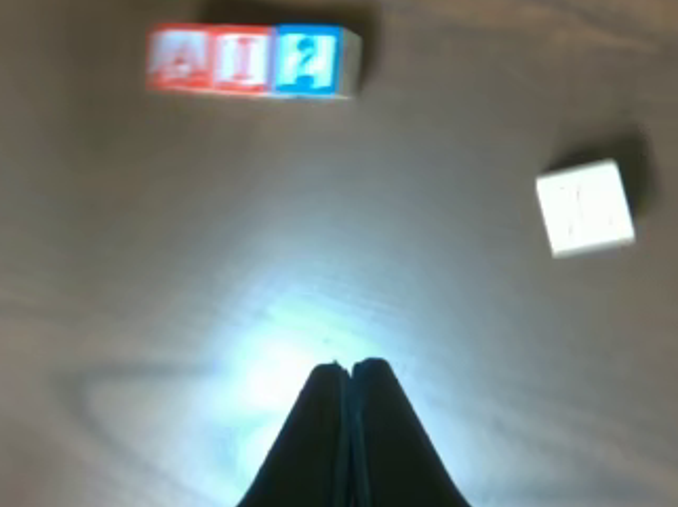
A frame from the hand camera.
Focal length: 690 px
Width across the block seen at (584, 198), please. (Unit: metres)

0.030 m.

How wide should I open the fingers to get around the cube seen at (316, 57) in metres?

0.037 m.

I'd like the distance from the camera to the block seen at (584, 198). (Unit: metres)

0.255 m.

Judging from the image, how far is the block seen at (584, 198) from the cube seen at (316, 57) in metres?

0.120 m.

